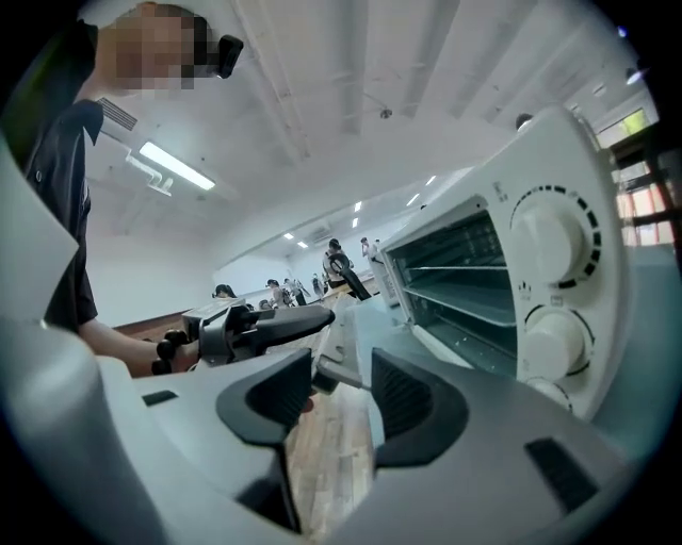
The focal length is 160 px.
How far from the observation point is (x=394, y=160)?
9.138 feet

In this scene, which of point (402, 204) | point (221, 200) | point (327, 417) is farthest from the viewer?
point (402, 204)

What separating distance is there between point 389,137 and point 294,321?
158.21 inches

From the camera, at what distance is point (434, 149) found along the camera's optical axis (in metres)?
2.731

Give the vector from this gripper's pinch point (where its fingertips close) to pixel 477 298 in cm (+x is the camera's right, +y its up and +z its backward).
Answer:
(19.0, 1.5, -6.8)

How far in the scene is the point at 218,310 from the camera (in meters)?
0.160

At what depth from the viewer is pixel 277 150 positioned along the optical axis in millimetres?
2360

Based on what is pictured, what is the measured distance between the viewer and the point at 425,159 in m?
2.759

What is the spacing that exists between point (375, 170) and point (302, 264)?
3.554 meters

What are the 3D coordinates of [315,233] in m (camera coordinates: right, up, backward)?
(-0.799, 1.200, -5.152)

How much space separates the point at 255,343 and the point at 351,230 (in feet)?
17.500

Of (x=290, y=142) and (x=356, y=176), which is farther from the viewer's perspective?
(x=356, y=176)

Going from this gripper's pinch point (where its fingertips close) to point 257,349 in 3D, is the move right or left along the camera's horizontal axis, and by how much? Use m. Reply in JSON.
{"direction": "left", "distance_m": 0.086}

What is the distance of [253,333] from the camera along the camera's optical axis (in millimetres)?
158

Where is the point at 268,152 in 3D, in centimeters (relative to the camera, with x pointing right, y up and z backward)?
(-126.8, 206.4, -231.0)

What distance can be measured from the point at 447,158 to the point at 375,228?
2.985 meters

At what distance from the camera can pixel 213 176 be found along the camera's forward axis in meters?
2.103

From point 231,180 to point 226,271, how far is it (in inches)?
83.67

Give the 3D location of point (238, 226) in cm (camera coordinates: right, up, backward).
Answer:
(-209.1, 90.3, -291.1)

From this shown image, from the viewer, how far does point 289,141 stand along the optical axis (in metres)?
2.253

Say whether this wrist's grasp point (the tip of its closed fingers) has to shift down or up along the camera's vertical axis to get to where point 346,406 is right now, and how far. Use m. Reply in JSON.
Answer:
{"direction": "down", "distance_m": 1.100}

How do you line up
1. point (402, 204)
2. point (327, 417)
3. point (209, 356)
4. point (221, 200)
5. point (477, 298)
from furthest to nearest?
point (402, 204) → point (221, 200) → point (327, 417) → point (477, 298) → point (209, 356)

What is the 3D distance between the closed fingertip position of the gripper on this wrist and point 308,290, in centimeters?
532.9

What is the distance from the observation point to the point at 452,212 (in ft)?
0.379

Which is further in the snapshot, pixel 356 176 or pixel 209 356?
pixel 356 176

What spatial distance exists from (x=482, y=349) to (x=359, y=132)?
3893 millimetres

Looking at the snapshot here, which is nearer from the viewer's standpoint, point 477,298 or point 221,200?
point 477,298
